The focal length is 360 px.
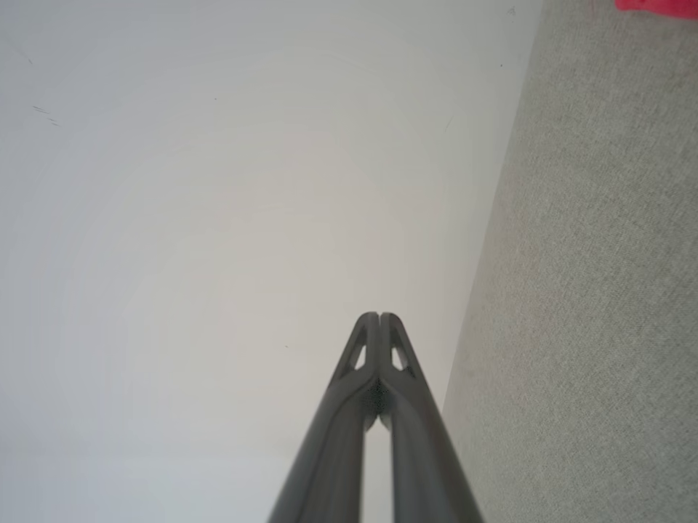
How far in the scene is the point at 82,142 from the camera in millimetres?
493

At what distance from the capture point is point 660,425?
5.36 inches

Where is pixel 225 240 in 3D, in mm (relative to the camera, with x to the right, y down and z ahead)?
(-188, -32, 565)

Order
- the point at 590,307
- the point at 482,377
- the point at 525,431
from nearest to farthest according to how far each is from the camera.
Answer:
the point at 590,307, the point at 525,431, the point at 482,377

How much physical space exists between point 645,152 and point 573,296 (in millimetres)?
86

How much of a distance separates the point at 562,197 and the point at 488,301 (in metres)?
0.145

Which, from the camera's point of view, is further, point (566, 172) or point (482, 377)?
point (482, 377)

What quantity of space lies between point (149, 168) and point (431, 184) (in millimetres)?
395

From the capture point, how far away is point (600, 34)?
176 millimetres

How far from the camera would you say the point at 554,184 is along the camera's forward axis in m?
0.223

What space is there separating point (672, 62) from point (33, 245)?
2.434 feet

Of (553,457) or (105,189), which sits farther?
(105,189)

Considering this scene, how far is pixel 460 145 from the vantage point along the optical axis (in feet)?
1.610

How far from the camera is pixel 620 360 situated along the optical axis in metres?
0.159

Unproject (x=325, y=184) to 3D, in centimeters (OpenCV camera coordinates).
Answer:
(-3.3, -11.1, 52.2)

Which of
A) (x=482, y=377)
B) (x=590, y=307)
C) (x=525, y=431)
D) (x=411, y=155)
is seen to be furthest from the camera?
(x=411, y=155)

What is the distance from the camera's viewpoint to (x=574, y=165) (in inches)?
7.83

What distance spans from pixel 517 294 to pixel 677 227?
0.503 feet

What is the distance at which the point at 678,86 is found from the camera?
5.02 inches

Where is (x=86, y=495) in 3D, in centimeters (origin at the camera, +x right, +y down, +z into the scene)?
(-57.2, 51.0, 79.9)

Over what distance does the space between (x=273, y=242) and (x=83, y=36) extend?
339 mm

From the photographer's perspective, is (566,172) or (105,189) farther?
(105,189)

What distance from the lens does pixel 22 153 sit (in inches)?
19.58
